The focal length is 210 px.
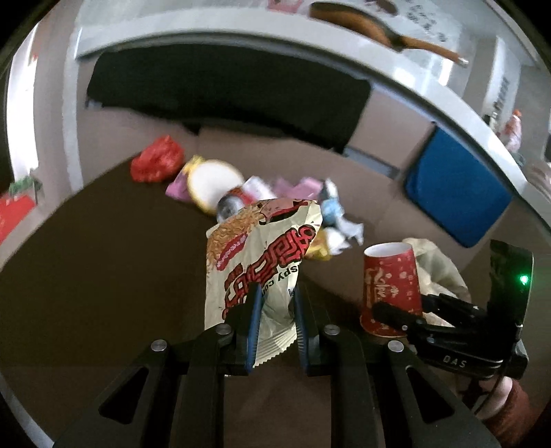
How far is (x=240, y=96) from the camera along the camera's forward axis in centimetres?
31.3

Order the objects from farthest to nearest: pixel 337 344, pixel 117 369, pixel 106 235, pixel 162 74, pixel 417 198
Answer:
pixel 417 198 → pixel 162 74 → pixel 106 235 → pixel 117 369 → pixel 337 344

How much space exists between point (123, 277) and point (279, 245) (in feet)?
0.611

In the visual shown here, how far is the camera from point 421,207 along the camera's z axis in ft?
1.320

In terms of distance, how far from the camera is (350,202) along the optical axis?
43.7 cm

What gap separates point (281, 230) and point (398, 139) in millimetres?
349

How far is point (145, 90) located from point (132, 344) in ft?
1.482

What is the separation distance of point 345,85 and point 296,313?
0.364 metres

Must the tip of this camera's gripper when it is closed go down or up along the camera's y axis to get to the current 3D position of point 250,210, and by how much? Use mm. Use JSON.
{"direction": "up", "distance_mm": 53}

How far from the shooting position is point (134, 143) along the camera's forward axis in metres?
0.414

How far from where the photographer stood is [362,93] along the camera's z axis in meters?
0.290

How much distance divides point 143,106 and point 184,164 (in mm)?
179

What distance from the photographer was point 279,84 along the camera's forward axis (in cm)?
29.7

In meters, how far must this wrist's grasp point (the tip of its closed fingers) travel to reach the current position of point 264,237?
0.037

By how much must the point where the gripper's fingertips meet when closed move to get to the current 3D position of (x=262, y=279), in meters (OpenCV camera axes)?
(-0.008, -0.006, -0.001)

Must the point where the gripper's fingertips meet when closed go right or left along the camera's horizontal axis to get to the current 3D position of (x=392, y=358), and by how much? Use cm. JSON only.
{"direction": "right", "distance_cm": 4.2}

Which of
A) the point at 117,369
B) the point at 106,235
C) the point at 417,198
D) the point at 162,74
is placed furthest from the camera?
the point at 417,198

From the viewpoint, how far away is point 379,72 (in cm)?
25.1

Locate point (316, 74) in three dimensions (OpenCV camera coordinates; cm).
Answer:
(6.8, -26.8, 28.2)

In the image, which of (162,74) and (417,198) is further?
(417,198)

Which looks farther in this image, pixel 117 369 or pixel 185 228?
pixel 185 228

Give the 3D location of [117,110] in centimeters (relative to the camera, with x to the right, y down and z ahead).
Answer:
(-40.5, -31.3, 35.5)

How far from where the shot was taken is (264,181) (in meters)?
0.439

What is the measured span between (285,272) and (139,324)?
0.158 meters

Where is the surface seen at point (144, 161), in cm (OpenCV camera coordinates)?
(-21.8, -11.8, 28.6)

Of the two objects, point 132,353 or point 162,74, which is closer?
point 132,353

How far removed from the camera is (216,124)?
1.166 feet
